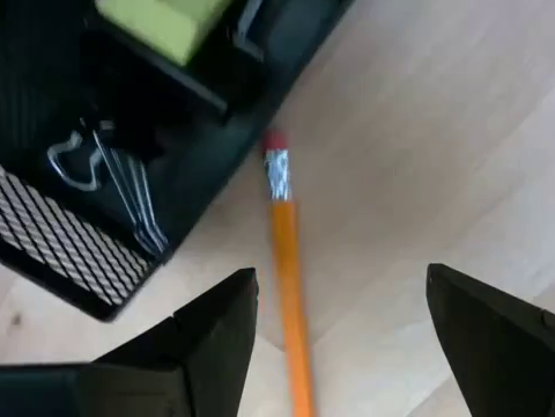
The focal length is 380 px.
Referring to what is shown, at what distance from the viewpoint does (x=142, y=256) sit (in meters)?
0.109

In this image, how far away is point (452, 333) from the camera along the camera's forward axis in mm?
88

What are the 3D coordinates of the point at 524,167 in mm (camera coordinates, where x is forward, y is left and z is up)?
(106, -73, 12)

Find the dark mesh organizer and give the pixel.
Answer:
[36, 232]

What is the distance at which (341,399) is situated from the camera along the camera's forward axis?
0.436ft

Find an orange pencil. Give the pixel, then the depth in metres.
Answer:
[283, 278], 0.120 metres

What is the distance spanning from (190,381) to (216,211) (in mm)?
62

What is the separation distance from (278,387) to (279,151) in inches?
3.31

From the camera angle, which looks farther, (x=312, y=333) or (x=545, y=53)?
(x=312, y=333)

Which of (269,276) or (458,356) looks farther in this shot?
(269,276)

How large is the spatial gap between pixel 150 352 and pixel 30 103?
0.075m

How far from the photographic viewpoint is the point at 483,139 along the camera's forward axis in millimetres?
105

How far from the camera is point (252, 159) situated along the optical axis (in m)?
0.112

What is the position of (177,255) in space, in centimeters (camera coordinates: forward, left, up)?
(12.2, 3.2, -1.5)

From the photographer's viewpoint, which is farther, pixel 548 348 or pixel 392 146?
pixel 392 146

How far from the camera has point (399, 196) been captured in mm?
111

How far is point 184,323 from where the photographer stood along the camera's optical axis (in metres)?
0.073

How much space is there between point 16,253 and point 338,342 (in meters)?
0.095

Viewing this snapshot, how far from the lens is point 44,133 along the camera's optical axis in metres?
0.104
